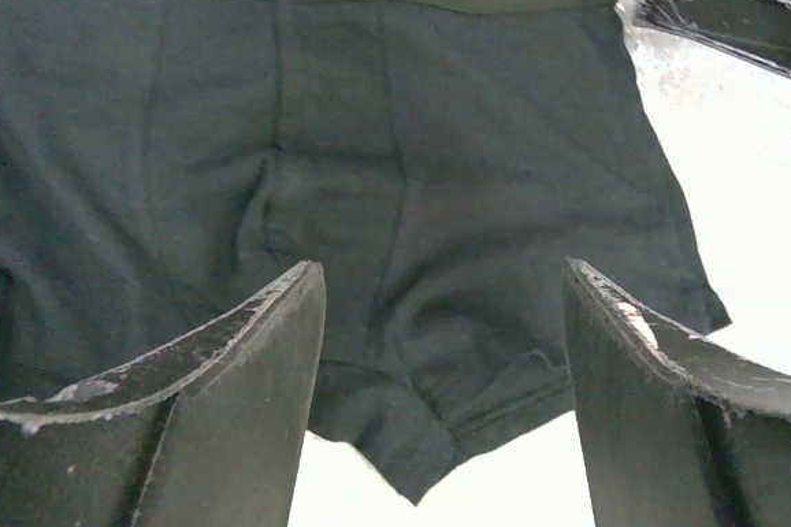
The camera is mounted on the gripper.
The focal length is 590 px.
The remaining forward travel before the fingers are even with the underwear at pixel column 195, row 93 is 9.5 cm.
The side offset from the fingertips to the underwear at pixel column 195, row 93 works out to 9.4 cm left.
